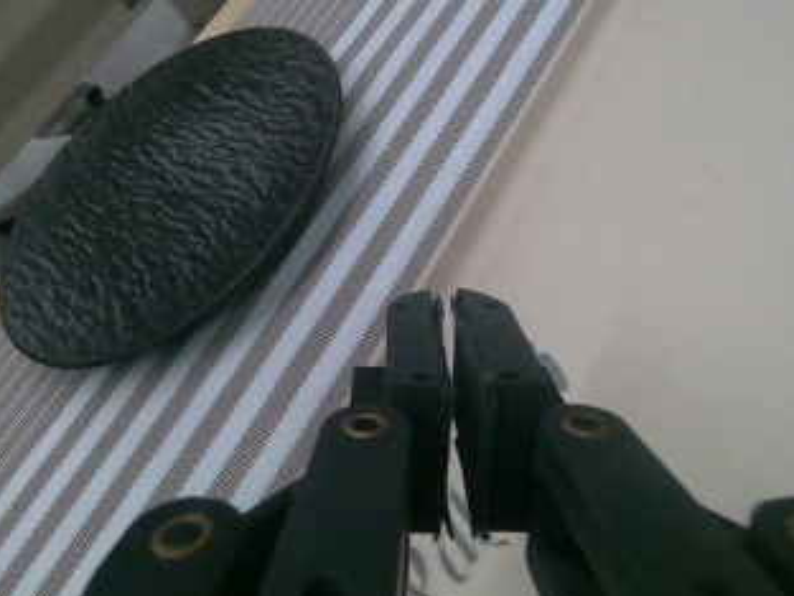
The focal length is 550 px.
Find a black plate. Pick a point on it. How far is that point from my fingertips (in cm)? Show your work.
Where the fingertips would meet: pixel (435, 341), depth ≈ 11.4 cm
Black plate: pixel (166, 215), depth ≈ 28.0 cm
Forward = object depth - fingertip depth = 28.0 - 11.4 = 16.6 cm
Right of the fingertips ≈ -12.2 cm
Down from the fingertips ≈ -5.3 cm
Distance = √(forward² + right² + down²) = √(16.6² + (-12.2)² + (-5.3)²) = 21.3 cm
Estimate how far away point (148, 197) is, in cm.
29.4
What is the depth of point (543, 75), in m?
0.214
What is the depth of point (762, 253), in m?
0.161
